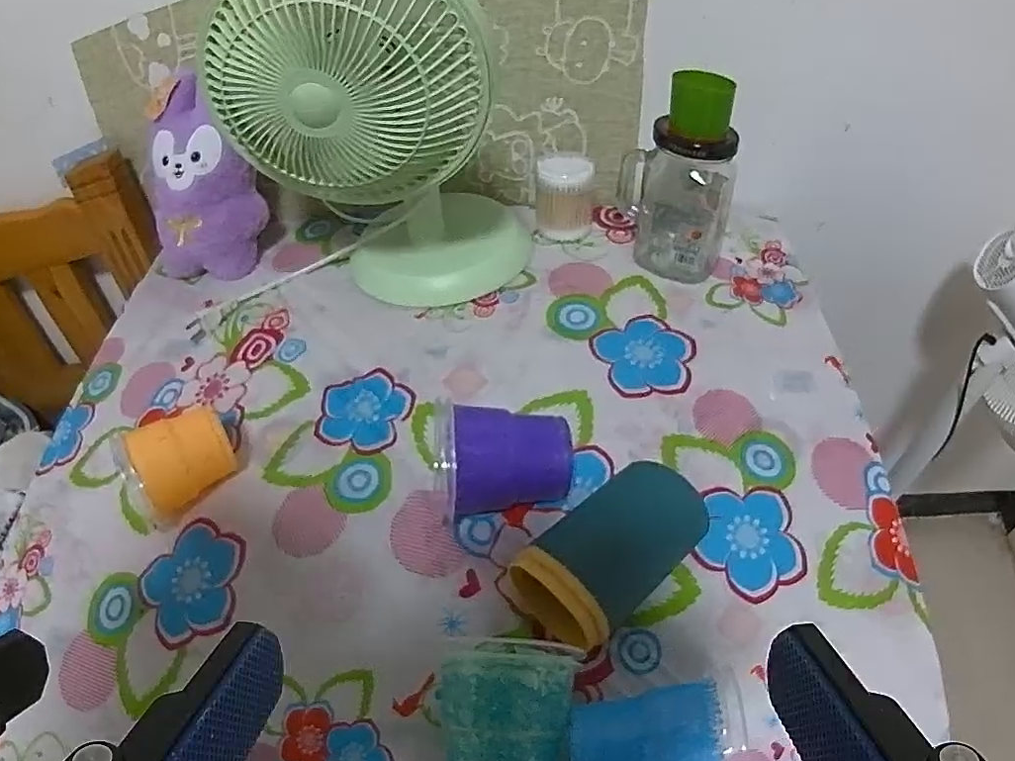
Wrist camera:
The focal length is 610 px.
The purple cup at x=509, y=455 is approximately 0.072 meters in width.
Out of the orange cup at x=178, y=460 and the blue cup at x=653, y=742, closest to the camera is the blue cup.
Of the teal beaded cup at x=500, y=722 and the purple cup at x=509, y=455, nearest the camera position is the teal beaded cup.
